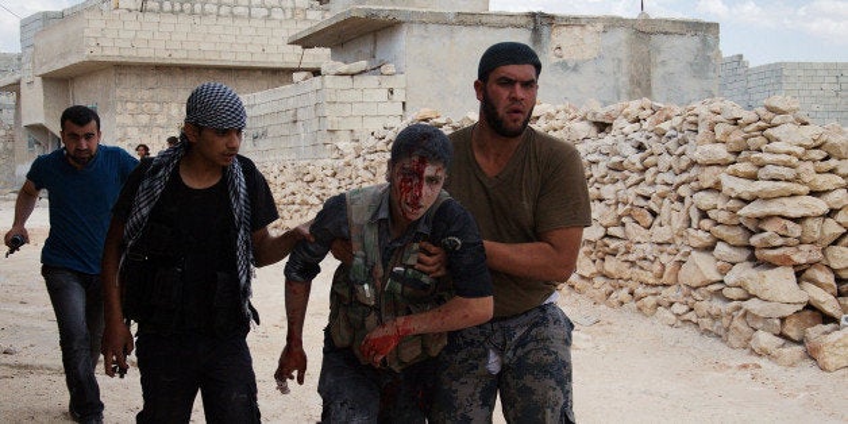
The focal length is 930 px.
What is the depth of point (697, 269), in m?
7.250
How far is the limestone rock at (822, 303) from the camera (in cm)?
641.0
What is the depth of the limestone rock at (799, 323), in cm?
651.2
